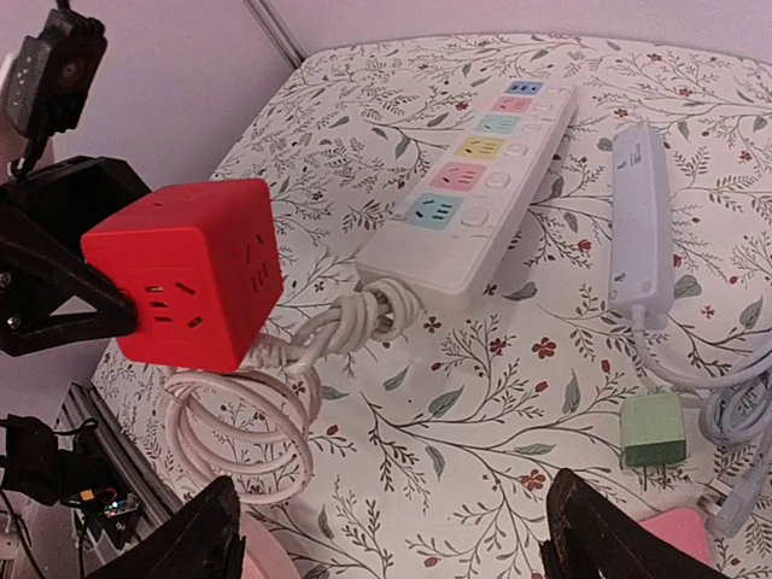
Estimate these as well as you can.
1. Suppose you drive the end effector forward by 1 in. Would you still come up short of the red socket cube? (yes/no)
Yes
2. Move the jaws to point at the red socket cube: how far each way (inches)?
2.5 to the left, 1.8 up
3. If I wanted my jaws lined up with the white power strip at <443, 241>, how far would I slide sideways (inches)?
1.4 to the right
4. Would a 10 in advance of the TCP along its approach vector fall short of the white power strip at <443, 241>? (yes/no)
No
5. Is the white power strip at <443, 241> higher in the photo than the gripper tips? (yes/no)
Yes
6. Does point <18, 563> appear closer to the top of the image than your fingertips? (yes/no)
No
